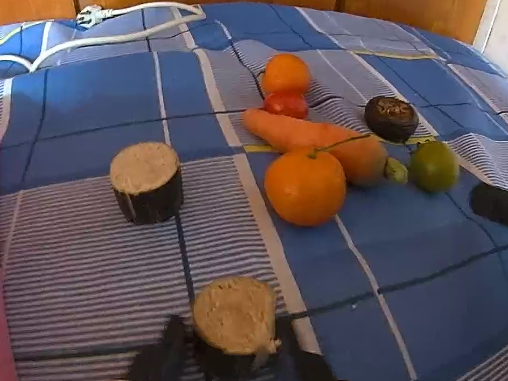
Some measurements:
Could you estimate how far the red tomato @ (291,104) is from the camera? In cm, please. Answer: Depth: 20.1 cm.
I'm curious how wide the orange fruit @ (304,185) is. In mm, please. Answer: I'd say 39 mm.
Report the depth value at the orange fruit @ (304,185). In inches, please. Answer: Roughly 5.7 in.
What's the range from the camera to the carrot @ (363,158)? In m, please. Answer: The carrot @ (363,158) sits about 0.164 m away.
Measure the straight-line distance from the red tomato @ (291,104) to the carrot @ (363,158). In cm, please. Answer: The distance is about 6.6 cm.
